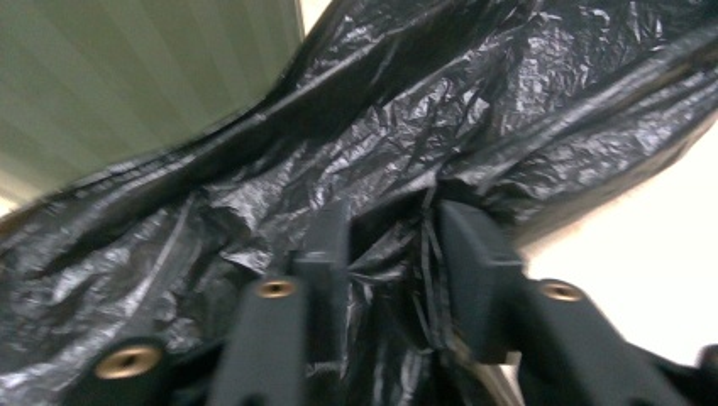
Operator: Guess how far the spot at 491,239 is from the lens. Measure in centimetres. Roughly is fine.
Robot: ~8cm
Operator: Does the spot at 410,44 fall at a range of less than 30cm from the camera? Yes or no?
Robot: Yes
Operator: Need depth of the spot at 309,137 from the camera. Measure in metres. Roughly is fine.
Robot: ~0.14m
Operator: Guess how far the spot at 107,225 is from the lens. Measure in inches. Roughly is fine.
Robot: ~4in
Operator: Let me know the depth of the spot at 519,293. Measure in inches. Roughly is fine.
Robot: ~3in
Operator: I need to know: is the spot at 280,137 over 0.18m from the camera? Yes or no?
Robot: No
